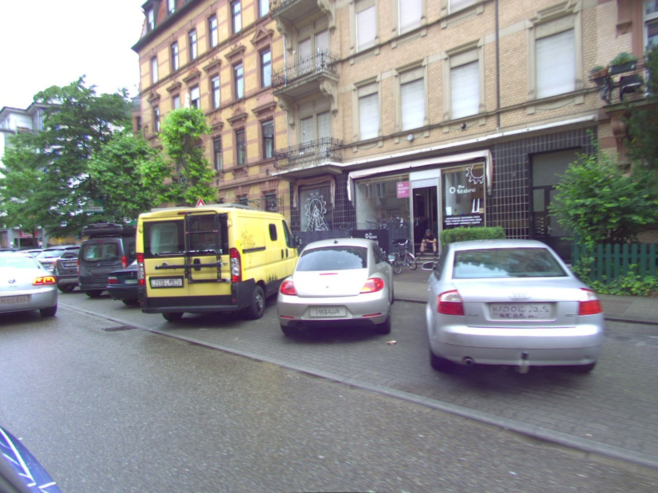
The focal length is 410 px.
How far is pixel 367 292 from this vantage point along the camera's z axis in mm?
6095

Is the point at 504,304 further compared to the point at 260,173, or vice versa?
the point at 260,173

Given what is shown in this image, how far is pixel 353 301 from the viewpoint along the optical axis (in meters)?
5.77

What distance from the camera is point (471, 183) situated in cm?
1635

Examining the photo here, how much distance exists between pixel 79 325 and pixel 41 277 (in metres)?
1.37

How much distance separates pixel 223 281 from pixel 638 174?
10.2 metres

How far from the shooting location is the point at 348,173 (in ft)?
57.8

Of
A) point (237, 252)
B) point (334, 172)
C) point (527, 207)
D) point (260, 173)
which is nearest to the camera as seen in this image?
point (237, 252)

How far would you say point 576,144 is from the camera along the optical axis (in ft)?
38.2

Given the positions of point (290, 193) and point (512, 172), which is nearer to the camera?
point (512, 172)

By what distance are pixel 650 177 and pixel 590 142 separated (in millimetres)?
2600

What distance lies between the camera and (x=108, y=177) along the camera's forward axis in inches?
912

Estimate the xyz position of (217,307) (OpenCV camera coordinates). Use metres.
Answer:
(-1.98, 1.05, 7.36)

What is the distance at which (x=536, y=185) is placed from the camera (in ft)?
41.6

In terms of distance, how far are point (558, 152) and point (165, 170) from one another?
16953mm

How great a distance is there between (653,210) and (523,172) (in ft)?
14.9

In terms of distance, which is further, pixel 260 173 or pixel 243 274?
pixel 260 173

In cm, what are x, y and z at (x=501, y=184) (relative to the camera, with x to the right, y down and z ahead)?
(557, -196, 1312)

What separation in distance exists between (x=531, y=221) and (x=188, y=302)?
10.5 m

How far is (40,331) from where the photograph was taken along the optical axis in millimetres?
8000

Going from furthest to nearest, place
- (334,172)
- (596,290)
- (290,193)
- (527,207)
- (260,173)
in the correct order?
(260,173)
(290,193)
(334,172)
(527,207)
(596,290)

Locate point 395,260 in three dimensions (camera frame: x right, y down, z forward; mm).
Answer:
(1344, 280, 8253)

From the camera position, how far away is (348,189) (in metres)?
17.3
